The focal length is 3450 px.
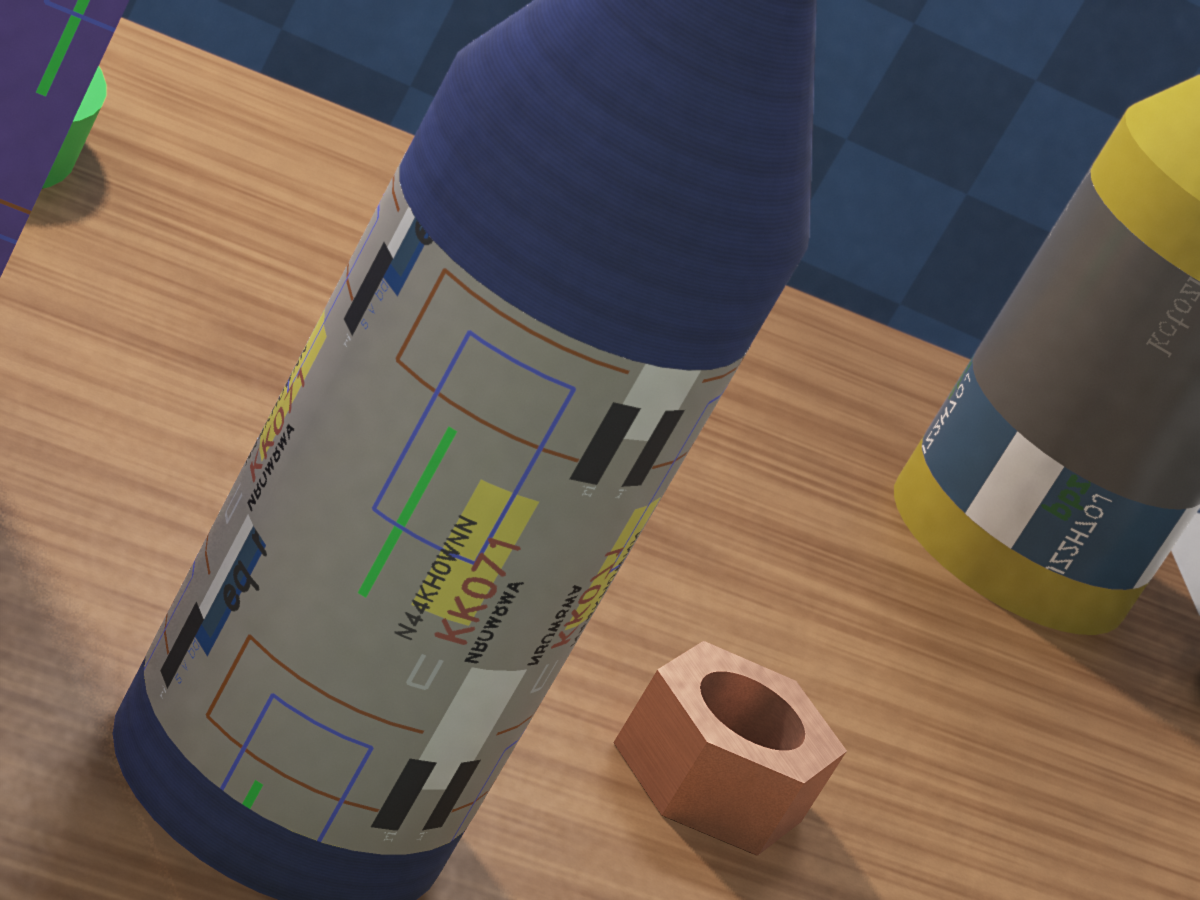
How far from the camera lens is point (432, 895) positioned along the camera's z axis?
2.110ft

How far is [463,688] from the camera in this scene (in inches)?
23.65

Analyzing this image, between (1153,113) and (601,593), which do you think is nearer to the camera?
(601,593)

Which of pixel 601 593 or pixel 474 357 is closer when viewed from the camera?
pixel 474 357

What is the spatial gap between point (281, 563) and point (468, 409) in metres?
0.049

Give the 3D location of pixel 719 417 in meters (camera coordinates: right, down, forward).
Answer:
(0.030, -0.008, 0.872)

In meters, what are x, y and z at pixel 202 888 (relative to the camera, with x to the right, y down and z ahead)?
(-0.071, 0.078, 0.612)

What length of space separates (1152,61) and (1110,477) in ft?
1.346

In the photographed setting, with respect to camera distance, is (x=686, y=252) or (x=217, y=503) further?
(x=217, y=503)

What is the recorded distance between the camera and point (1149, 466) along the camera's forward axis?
838mm

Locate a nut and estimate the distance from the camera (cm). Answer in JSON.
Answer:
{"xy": [729, 747], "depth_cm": 69.7}

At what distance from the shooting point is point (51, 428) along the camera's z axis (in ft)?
2.348

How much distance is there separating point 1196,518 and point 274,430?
428 millimetres

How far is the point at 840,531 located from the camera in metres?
0.851

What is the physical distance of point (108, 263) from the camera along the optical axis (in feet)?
2.579

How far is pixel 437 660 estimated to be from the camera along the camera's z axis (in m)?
0.595

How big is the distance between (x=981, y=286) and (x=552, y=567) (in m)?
0.690

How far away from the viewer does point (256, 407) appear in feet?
2.505
